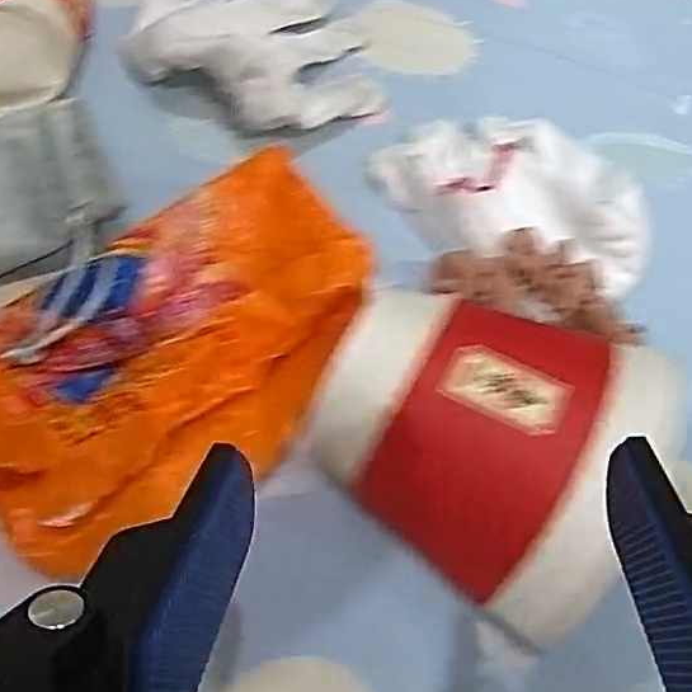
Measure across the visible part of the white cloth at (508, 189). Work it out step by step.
Real size ≈ 10.4 cm
Opposite edges: (379, 152), (648, 231)
Apparent size = √((648 - 379)² + (231 - 152)²) = 280 px
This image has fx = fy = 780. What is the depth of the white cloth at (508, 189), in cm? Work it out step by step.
Distance from the camera = focal length × real size / apparent size = 780 × 10.4 / 280 = 29.0 cm
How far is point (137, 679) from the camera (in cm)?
6.7
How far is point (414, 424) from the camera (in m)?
0.19
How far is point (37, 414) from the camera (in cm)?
18.5
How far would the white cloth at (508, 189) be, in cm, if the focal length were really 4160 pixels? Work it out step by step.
Distance from the camera = focal length × real size / apparent size = 4160 × 10.4 / 280 = 154.5 cm
